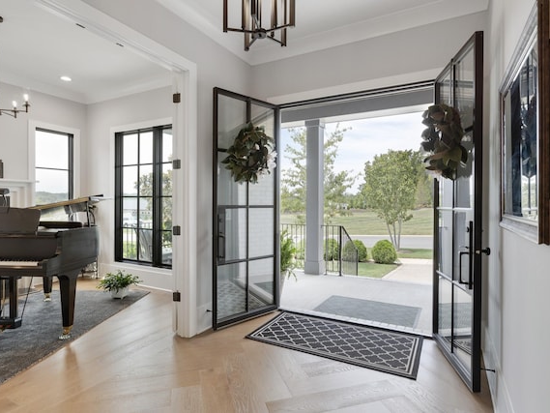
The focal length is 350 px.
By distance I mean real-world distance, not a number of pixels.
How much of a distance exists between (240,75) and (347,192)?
6753 millimetres

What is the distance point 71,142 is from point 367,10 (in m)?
4.95

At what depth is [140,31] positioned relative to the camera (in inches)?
107

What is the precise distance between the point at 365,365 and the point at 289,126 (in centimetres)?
479

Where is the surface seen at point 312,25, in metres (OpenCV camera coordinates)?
(0.37, -1.79, 3.47)

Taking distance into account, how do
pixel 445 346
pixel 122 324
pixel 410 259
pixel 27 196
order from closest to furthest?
pixel 445 346 → pixel 122 324 → pixel 27 196 → pixel 410 259

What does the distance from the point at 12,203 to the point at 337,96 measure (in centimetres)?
454

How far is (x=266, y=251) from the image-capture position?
3.92 metres

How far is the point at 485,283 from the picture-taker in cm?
287

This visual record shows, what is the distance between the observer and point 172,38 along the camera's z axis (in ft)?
9.92

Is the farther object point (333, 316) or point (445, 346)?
point (333, 316)

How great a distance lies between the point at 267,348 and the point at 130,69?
401 centimetres

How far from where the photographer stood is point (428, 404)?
2151 millimetres

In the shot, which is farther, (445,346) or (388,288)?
(388,288)

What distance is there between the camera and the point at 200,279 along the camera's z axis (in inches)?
135

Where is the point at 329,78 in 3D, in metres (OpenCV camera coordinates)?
(0.56, -1.33, 3.64)

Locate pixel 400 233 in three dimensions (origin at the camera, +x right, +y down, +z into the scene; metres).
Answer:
(3.47, 0.75, 9.66)

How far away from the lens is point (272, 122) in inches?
157

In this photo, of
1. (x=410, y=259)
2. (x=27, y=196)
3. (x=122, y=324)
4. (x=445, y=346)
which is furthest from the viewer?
(x=410, y=259)

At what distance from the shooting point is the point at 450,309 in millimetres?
2748

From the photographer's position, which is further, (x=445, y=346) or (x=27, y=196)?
(x=27, y=196)

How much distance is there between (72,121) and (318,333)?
5.09m

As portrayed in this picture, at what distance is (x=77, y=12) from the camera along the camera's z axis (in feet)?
7.26
